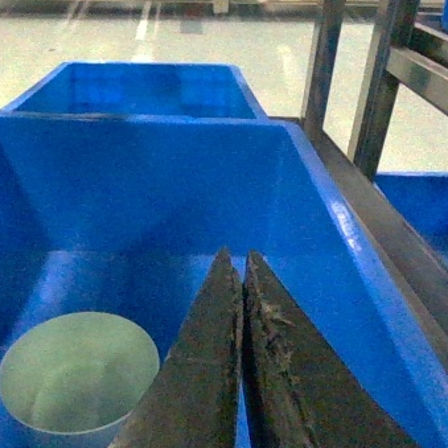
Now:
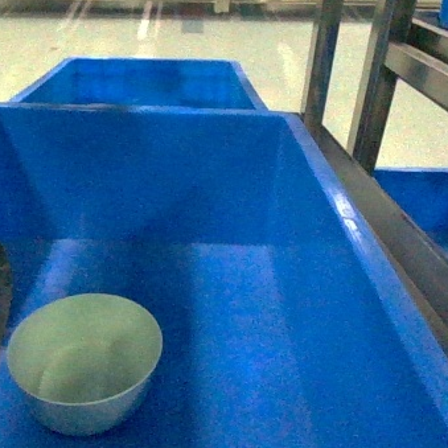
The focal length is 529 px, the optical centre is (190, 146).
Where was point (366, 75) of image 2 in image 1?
[368, 80]
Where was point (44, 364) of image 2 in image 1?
[37, 386]
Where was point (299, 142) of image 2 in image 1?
[300, 153]
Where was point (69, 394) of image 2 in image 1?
[62, 421]
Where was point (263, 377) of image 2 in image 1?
hidden
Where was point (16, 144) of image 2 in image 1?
[10, 154]
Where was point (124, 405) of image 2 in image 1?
[117, 433]
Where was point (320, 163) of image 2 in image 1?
[322, 176]
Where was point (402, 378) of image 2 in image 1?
[412, 417]
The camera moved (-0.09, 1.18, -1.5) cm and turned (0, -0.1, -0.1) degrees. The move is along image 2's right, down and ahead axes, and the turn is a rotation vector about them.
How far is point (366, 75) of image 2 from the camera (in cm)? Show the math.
In image 1: (368, 80)
Lens distortion: small
Without the rotation = (368, 80) rotated by (0, 0.1, 0.1) degrees = (369, 80)
Parallax in y = 80 - 75 = 5 px, too small to triangulate
Estimated depth ≈ 100.4 cm
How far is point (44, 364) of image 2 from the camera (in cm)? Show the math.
In image 1: (37, 386)
Lens distortion: small
Without the rotation = (37, 386) rotated by (0, 0.1, 0.1) degrees = (38, 386)
Parallax in y = 386 - 364 = 22 px
Pixels from centre = 386 - 146 = 240 px
Depth = (focal length × move down - pixels from centre × move ahead) / parallax = (529 × 1.18 - 240 × (-1.5)) / 22 = (624.22 - (-360)) / 22 = 984.22 / 22 = 44.7 cm
